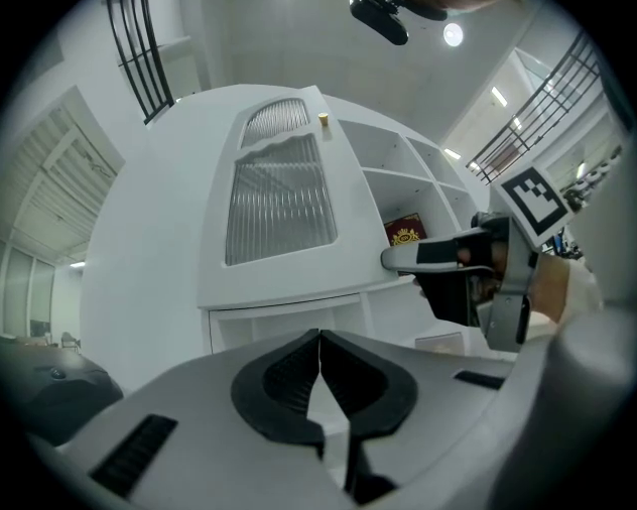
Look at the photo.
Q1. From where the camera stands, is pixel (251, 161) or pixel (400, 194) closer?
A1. pixel (251, 161)

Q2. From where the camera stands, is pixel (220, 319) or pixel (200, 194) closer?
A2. pixel (220, 319)

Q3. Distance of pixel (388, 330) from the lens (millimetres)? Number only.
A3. 500

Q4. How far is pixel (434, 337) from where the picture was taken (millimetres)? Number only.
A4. 439

